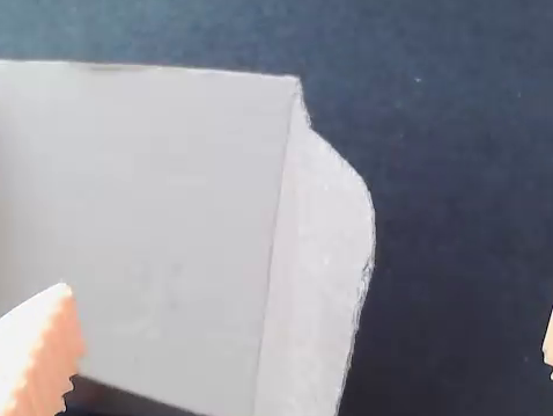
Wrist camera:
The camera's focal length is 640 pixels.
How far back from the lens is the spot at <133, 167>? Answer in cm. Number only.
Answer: 22.5
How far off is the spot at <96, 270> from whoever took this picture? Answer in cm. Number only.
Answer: 23.1
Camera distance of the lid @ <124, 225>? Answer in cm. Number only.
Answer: 22.7
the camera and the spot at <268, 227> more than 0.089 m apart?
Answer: Yes.
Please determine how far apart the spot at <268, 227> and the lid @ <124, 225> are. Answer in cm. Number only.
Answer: 5.5
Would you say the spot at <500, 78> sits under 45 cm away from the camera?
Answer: Yes.
